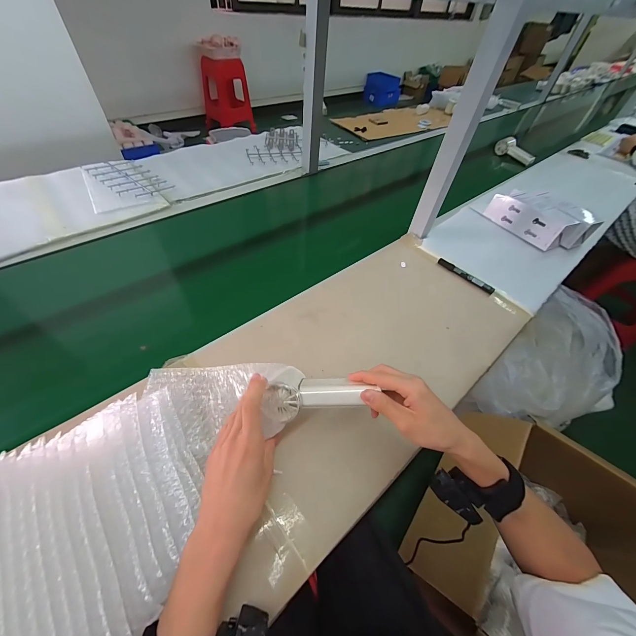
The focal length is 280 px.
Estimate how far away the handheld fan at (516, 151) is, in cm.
109.3
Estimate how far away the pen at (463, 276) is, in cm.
61.8
